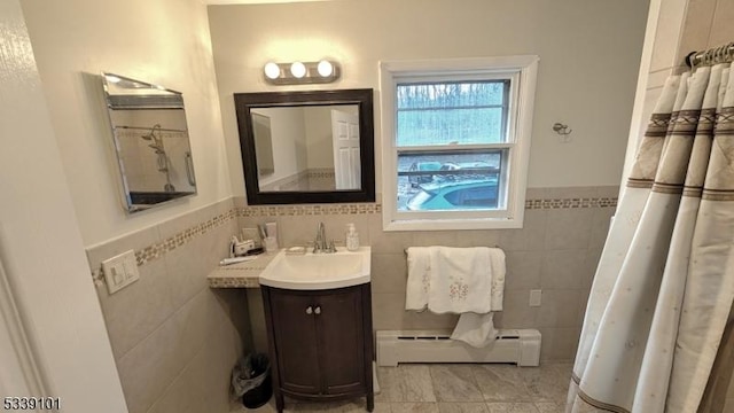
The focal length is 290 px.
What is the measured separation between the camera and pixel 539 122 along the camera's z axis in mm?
1689

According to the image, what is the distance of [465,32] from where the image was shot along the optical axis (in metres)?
1.61

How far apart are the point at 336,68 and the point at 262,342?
1.91 m

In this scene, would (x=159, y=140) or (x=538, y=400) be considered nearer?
(x=159, y=140)

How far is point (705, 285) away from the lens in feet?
2.29

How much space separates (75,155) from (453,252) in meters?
1.75

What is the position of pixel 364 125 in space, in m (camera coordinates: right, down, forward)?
(-0.02, -0.48, 1.71)

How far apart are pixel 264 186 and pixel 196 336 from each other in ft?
2.93

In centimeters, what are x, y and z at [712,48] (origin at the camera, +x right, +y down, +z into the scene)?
(86, -39, 72)

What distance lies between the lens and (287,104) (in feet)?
5.56

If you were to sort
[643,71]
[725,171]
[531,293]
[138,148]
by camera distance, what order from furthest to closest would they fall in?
1. [531,293]
2. [138,148]
3. [643,71]
4. [725,171]

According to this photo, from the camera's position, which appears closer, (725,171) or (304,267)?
(725,171)

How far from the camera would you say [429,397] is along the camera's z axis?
1768mm

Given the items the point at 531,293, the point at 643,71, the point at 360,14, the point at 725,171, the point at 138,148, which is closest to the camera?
the point at 725,171

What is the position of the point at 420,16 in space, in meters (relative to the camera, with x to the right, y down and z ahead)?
(0.30, -1.05, 1.59)

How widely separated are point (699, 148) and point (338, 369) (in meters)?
1.65

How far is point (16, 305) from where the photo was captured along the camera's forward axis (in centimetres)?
44

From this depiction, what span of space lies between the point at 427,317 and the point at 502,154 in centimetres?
121

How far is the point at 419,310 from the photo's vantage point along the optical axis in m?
1.84

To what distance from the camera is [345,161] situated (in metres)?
1.78

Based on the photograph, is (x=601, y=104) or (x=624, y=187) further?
(x=601, y=104)

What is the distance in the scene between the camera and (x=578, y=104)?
5.45 feet

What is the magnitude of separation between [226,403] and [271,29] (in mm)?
2180
